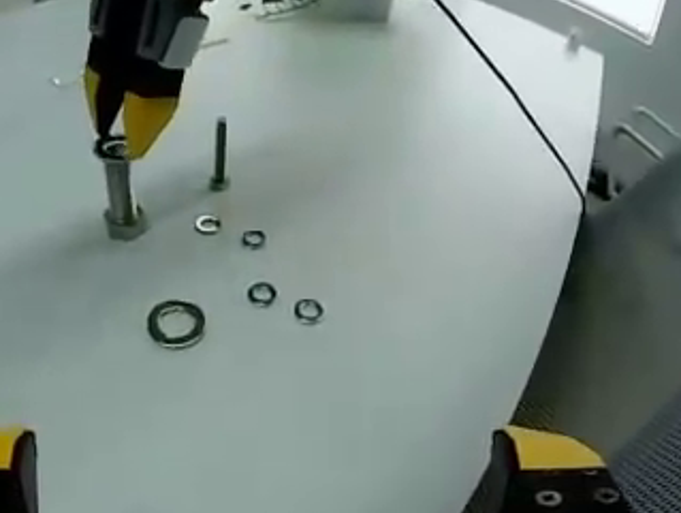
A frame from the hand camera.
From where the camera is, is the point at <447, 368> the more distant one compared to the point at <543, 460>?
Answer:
Yep.
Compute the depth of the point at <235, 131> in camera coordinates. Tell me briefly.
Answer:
425 millimetres, roughly.
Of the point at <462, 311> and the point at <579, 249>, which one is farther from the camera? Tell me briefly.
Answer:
I'd go with the point at <579, 249>.
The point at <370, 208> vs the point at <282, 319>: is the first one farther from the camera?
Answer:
Yep.
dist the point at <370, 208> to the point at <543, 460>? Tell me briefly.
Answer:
Straight line: 292 millimetres.
